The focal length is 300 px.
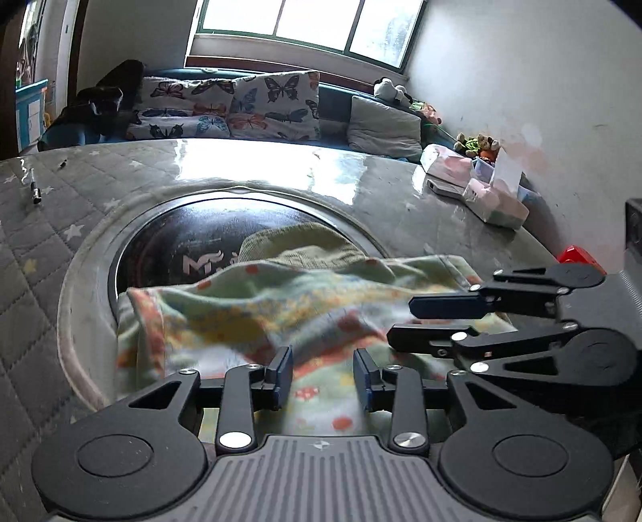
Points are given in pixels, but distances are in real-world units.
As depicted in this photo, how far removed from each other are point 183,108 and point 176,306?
170.4 cm

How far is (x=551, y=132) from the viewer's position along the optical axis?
4.246 ft

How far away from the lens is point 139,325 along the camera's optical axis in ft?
0.476

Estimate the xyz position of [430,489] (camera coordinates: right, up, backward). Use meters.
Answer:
(0.021, -0.040, -0.045)

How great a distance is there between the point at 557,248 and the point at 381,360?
1885 mm

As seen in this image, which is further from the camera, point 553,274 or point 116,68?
point 116,68

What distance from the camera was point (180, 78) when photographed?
134.1 centimetres

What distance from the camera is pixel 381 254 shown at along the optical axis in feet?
0.988

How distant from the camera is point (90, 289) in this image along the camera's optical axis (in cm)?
17.6

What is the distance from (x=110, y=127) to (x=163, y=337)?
1.436 meters

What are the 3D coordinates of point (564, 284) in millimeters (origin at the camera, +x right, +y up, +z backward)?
(155, -1, -145)

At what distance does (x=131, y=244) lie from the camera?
8.82 inches

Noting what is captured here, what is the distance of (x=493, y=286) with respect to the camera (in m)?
0.174

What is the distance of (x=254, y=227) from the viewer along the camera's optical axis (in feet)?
0.939

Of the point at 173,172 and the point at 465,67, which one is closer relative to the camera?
the point at 173,172

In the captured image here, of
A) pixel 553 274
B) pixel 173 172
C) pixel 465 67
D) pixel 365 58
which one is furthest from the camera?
pixel 365 58

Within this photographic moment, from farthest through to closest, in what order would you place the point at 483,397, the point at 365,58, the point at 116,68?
1. the point at 365,58
2. the point at 116,68
3. the point at 483,397

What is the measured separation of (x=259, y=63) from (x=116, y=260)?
90.10 inches

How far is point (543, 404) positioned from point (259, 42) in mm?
2760

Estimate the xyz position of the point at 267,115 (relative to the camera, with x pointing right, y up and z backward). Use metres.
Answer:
(-0.340, 1.008, -1.577)

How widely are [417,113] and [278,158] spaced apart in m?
2.114

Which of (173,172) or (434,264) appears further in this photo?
(173,172)

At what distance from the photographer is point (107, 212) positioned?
244mm
